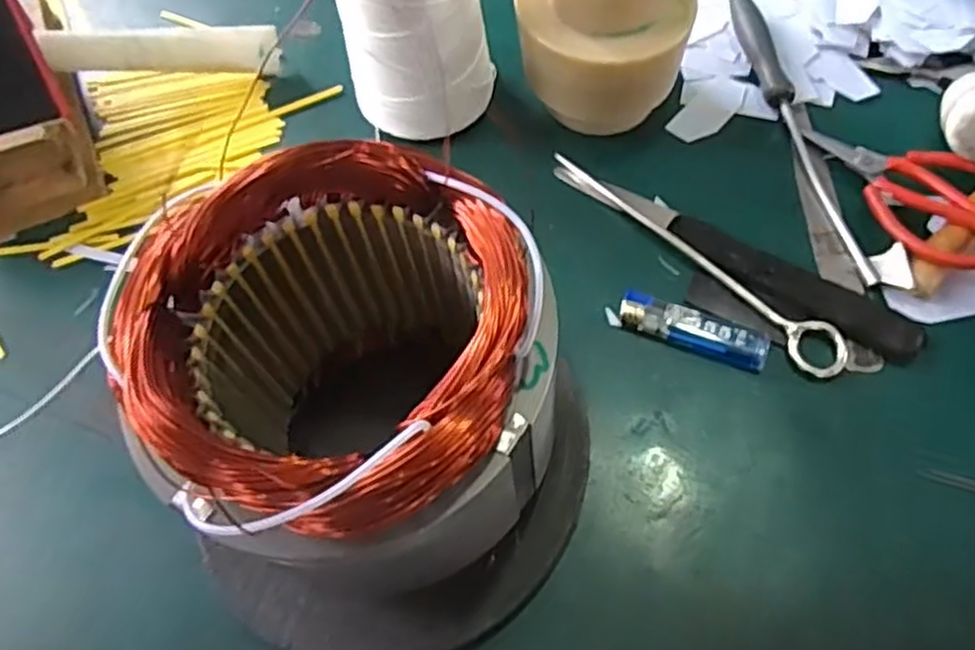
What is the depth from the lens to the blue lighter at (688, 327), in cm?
43.4
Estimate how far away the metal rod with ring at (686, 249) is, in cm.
46.1
